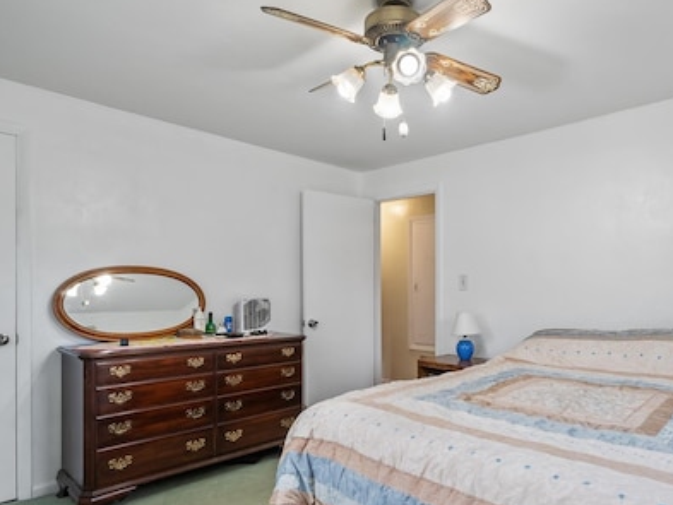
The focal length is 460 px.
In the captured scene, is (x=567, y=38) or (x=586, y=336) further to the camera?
(x=586, y=336)

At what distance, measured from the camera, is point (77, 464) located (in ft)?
8.97

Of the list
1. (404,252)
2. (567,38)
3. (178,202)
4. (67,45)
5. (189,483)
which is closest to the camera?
(567,38)

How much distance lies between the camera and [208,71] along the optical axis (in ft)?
8.95

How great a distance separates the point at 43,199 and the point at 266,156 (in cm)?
166

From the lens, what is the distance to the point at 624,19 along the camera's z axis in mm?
1960

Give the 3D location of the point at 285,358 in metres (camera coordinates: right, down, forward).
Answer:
(-0.36, 0.81, 3.46)

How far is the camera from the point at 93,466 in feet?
8.64

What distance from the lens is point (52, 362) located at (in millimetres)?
3071

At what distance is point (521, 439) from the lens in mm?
1381

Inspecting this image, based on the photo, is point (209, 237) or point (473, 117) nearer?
point (473, 117)

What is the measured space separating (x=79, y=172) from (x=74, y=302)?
0.84m

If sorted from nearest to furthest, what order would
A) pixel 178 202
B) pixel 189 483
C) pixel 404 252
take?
pixel 189 483, pixel 178 202, pixel 404 252

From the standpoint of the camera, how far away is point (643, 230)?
2819mm

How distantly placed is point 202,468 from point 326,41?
277 cm

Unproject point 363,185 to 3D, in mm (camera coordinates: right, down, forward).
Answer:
(324, -691, 4901)

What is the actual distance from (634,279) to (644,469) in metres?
2.14

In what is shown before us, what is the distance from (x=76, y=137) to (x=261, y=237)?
1.43 metres

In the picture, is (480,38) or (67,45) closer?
(480,38)

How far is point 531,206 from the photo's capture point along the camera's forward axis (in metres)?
3.43

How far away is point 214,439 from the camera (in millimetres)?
3086

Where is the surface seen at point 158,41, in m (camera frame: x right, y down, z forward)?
(-0.84, -1.01, 2.45)

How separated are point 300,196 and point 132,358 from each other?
2070 mm
